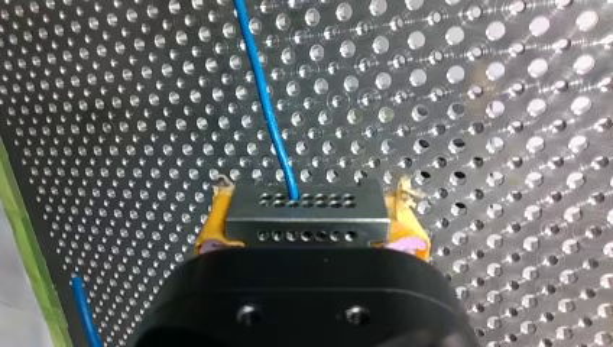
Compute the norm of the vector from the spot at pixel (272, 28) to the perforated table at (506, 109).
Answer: 148 millimetres
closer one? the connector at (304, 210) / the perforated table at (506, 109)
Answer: The connector
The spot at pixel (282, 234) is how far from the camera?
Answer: 118 millimetres
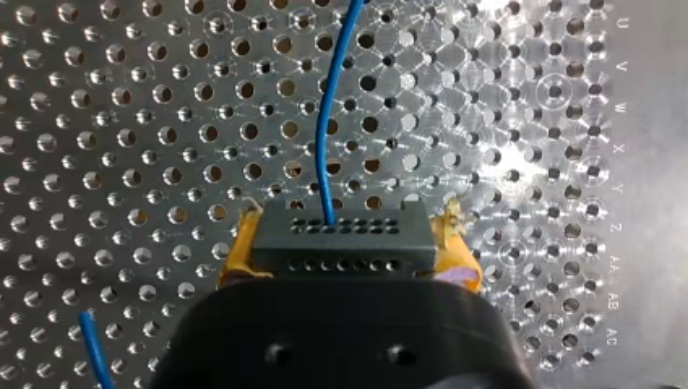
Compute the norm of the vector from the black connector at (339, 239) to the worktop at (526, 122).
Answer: 173 millimetres
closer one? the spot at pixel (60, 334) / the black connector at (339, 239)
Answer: The black connector at (339, 239)
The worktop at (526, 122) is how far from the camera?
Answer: 249 millimetres
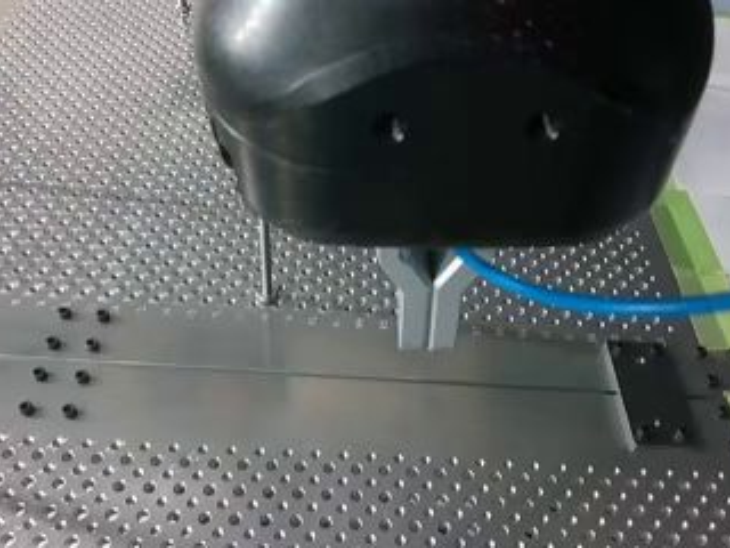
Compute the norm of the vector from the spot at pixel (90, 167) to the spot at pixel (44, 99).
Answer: 132 millimetres
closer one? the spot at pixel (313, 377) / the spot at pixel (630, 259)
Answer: The spot at pixel (313, 377)
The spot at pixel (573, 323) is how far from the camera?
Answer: 604 millimetres
